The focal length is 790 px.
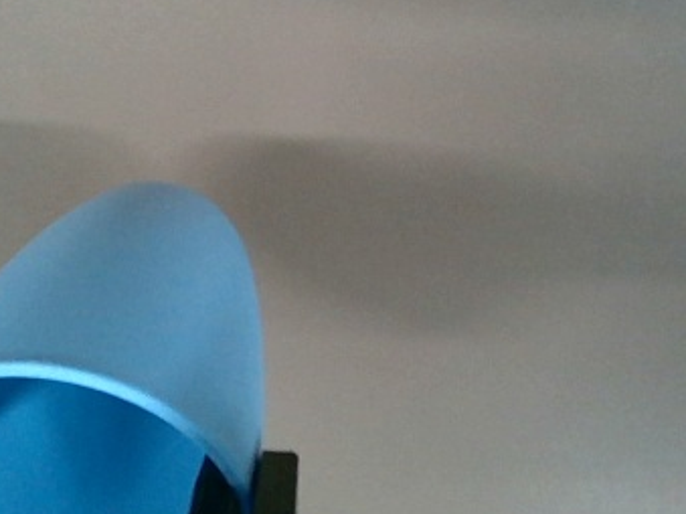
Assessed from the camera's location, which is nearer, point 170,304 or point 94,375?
point 94,375

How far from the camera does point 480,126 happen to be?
0.295 metres

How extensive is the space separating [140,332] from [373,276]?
0.631ft

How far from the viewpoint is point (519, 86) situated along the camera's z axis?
28.7 centimetres

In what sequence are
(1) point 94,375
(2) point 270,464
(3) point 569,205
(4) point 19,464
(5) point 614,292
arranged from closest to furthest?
1. (1) point 94,375
2. (2) point 270,464
3. (4) point 19,464
4. (3) point 569,205
5. (5) point 614,292

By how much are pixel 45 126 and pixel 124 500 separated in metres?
0.153

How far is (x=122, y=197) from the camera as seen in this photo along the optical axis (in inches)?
7.99

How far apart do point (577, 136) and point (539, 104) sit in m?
0.021

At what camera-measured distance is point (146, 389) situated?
12.9 cm

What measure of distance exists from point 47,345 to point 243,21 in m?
0.170

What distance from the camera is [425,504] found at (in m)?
0.403

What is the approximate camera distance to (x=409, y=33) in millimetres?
275

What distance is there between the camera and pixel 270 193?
1.001 ft

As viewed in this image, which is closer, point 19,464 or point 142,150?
point 19,464

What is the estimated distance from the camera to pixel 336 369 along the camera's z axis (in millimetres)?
353

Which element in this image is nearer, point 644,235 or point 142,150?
point 142,150

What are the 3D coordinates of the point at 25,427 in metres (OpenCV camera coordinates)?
(-0.079, 0.043, 0.194)

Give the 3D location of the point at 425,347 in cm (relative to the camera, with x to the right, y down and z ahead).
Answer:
(3.6, 3.9, 34.9)

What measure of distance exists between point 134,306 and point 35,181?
0.567 ft

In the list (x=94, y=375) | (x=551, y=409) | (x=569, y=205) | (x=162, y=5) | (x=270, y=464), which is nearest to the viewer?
(x=94, y=375)

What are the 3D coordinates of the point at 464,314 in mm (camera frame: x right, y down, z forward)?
(52, 24, 341)

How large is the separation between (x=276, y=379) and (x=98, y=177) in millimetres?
121

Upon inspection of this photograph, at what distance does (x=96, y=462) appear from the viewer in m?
0.201
